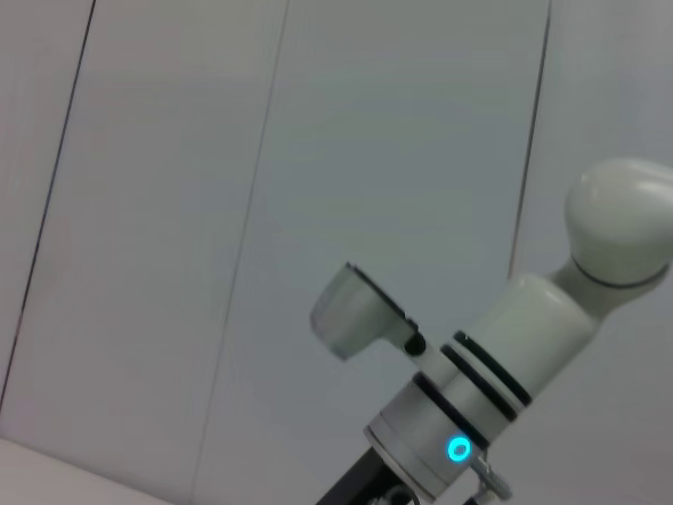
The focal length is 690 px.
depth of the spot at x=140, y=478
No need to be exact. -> Close to 99 centimetres.
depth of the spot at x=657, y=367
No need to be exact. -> Close to 74 centimetres.
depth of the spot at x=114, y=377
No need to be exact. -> Close to 105 centimetres.
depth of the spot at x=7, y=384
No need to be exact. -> Close to 113 centimetres.
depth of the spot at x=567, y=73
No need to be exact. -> Close to 85 centimetres.
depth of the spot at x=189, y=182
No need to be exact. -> Close to 106 centimetres.
